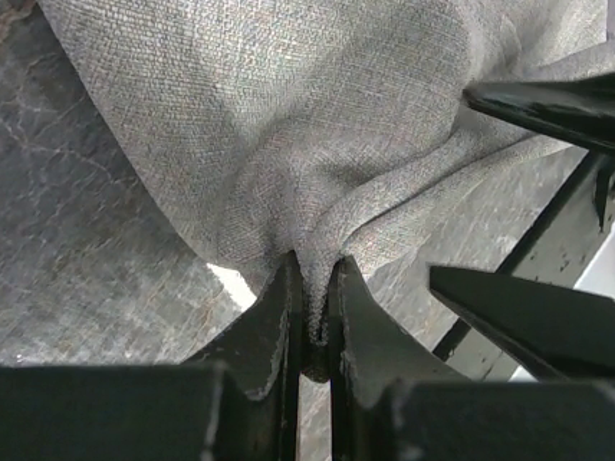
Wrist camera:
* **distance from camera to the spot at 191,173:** 13.6 centimetres
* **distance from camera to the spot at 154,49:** 11.6 centimetres
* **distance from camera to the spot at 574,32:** 23.8 centimetres
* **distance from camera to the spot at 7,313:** 12.4 centimetres
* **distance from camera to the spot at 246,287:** 17.6 centimetres
